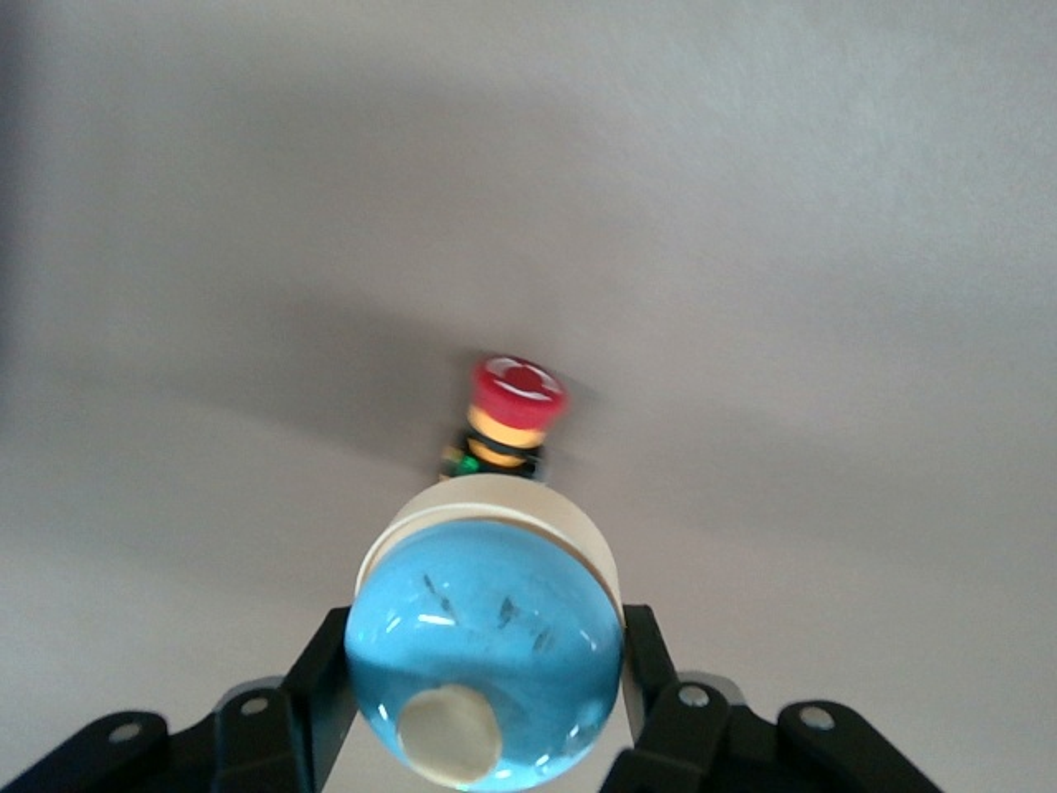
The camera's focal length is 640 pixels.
the red emergency button @ (516, 389) est. width	3.8cm.
farther object (the red emergency button @ (516, 389) | the smooth pale-blue domed bell @ (486, 628))	The red emergency button.
